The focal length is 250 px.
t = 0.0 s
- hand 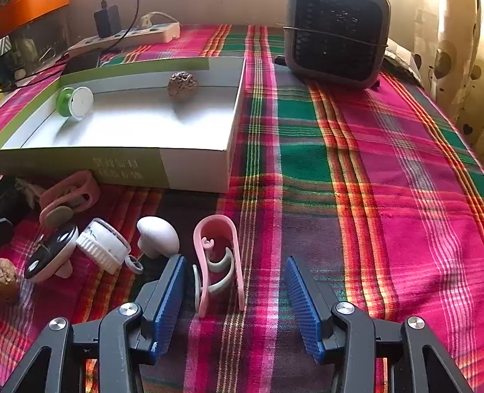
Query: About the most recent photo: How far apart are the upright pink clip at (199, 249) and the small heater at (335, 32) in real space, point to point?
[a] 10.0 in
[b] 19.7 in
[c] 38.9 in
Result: a
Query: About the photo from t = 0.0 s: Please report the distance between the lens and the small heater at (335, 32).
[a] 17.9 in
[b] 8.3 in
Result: b
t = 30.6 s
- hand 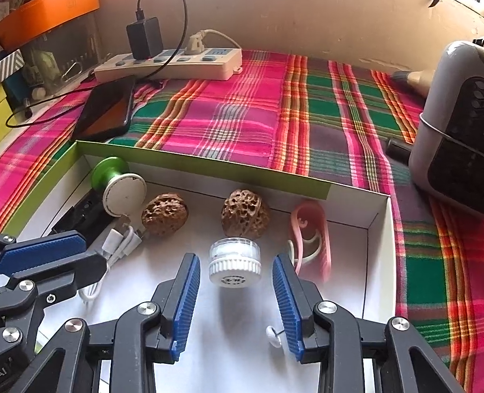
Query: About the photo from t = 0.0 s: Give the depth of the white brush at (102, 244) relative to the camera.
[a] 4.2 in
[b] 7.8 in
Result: a
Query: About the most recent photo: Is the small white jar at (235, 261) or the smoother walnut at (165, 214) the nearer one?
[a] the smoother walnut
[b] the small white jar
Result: b
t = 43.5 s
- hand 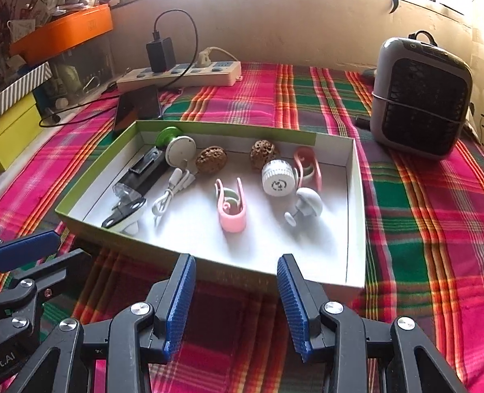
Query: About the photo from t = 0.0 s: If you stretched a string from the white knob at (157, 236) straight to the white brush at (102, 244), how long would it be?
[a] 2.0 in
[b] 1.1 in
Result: b
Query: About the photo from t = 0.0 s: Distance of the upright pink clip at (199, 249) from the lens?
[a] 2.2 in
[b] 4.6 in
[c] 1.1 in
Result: b
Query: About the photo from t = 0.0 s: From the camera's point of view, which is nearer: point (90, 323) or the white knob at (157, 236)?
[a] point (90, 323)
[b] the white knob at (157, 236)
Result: a
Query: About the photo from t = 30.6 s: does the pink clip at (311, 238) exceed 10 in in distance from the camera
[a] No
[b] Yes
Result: a
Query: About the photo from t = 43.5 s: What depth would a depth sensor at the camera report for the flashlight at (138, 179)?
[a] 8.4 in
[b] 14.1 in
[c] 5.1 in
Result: a
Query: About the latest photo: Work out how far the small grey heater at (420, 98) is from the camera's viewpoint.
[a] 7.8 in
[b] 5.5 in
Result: a
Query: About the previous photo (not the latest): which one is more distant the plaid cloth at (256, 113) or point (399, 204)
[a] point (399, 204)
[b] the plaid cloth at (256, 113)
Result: b
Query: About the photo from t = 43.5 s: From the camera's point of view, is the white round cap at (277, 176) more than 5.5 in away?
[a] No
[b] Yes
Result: b
